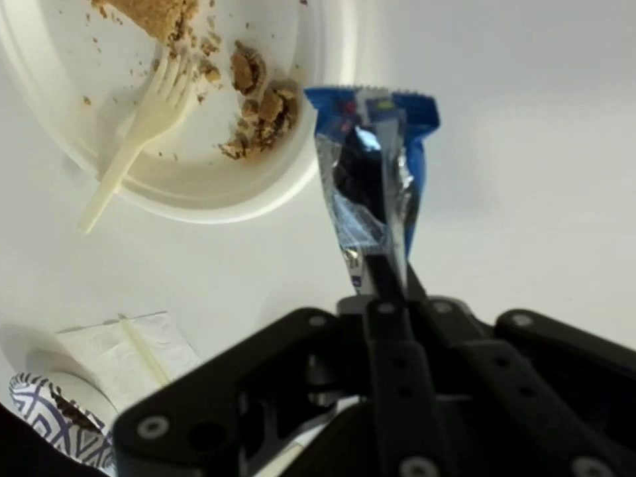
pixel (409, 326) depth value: 12.3 cm.
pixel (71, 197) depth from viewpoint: 35.5 cm.
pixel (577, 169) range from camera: 21.7 cm.
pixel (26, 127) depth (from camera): 33.2 cm.
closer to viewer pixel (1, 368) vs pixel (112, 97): Pixel (112, 97).
